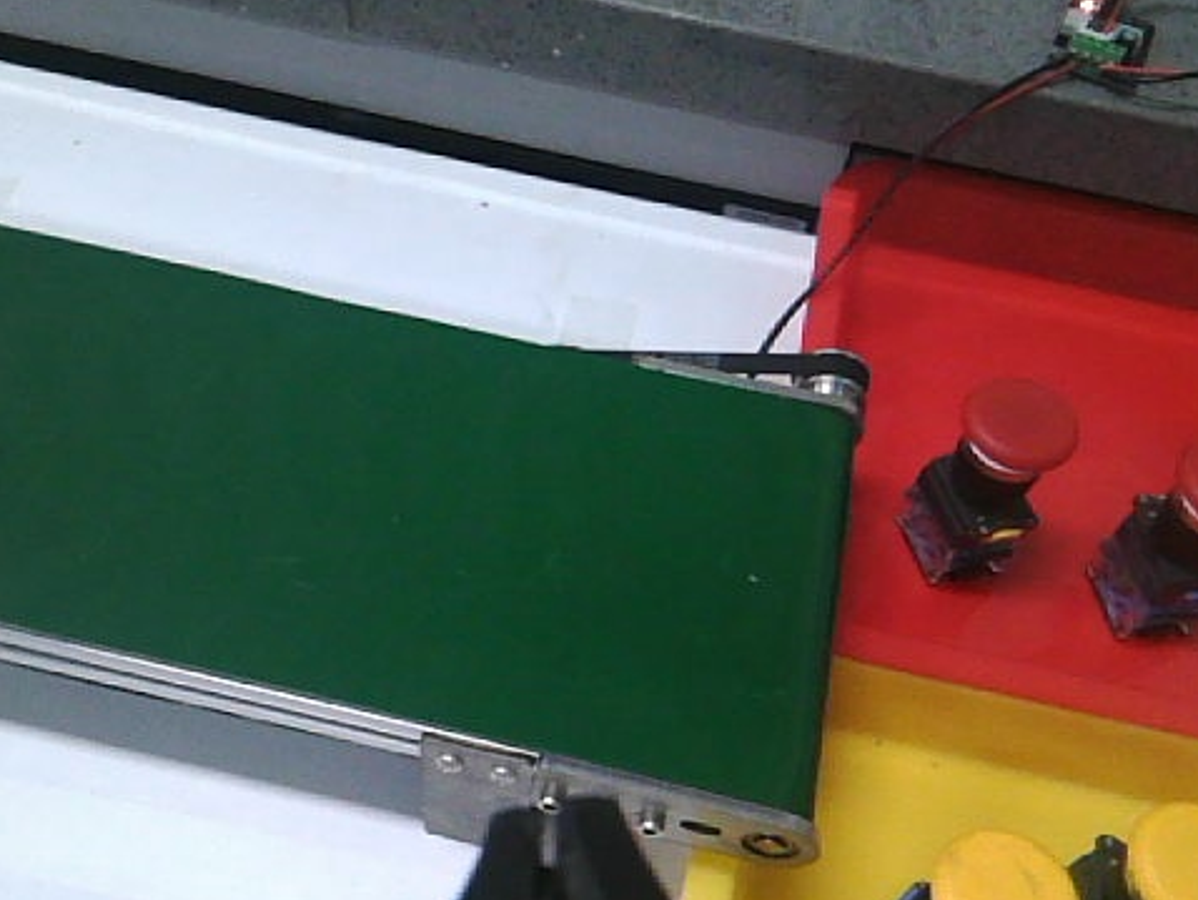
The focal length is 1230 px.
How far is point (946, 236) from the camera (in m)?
0.547
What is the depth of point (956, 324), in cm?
53.8
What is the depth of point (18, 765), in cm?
40.5
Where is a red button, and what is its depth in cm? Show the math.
Position in the image: (1021, 424)
Edge pixels: (963, 426), (1076, 426)
Apparent size = 1076 − 963 = 113 px
Actual size ≈ 3.7 cm
Depth = focal length × actual size ÷ apparent size = 1230 × 3.7 ÷ 113 = 40.3 cm
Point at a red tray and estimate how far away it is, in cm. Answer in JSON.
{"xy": [1184, 329], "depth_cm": 54.3}
